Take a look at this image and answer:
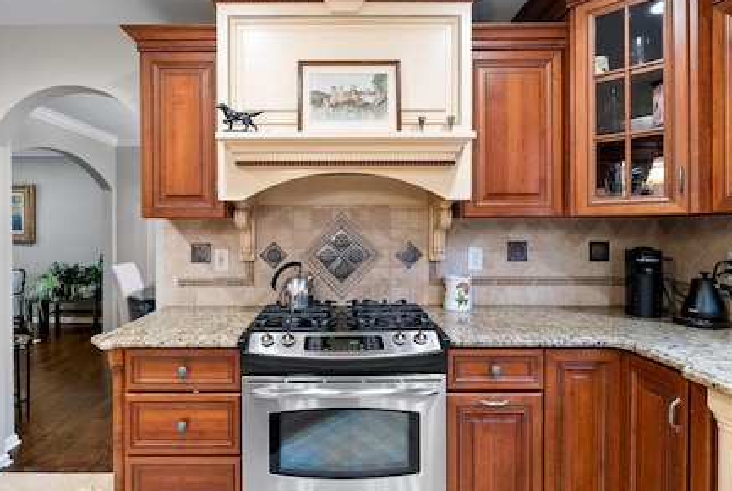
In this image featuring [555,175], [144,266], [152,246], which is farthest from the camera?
[144,266]

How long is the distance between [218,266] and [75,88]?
1.29 meters

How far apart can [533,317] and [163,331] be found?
1654mm

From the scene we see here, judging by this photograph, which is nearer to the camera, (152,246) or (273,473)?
(273,473)

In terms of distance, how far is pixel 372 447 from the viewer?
199 cm

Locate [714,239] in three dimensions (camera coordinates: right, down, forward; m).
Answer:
(1.55, -0.03, 2.39)

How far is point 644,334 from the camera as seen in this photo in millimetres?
2082

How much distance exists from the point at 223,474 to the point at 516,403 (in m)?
1.18

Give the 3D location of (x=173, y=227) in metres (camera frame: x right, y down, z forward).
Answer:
(-1.03, -0.09, 2.67)

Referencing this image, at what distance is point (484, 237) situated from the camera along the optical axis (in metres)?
2.77

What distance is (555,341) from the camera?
2025mm

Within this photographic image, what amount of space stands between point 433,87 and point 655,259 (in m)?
1.29

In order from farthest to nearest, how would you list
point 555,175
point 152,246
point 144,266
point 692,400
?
1. point 144,266
2. point 152,246
3. point 555,175
4. point 692,400

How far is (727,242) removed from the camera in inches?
91.4

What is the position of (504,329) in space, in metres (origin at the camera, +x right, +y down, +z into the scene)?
(0.57, 0.35, 2.16)

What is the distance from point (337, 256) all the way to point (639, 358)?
4.68ft

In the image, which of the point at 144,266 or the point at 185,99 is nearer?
the point at 185,99

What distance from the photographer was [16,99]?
268 cm

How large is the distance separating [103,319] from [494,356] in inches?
224

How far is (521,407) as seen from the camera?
6.71 feet

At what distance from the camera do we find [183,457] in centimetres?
196

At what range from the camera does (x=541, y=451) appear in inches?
80.9

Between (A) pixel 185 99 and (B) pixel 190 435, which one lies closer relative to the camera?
(B) pixel 190 435
